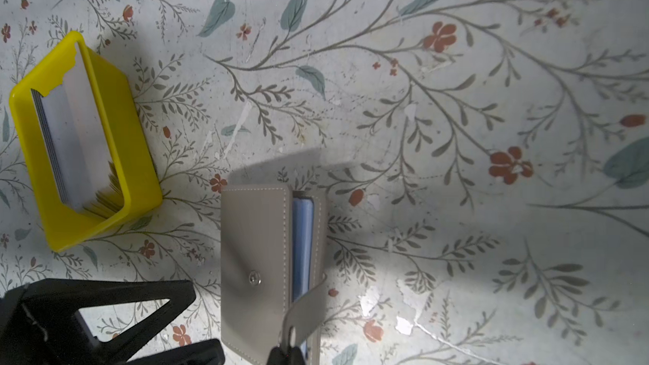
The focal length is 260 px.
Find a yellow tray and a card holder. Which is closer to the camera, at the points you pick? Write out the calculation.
Yellow tray: at (68, 226), depth: about 20.3 cm
Card holder: at (258, 310), depth: about 15.2 cm
Compare the depths: 15.2 < 20.3
Answer: card holder
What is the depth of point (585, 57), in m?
0.124
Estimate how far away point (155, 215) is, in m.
0.219
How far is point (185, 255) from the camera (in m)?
0.211
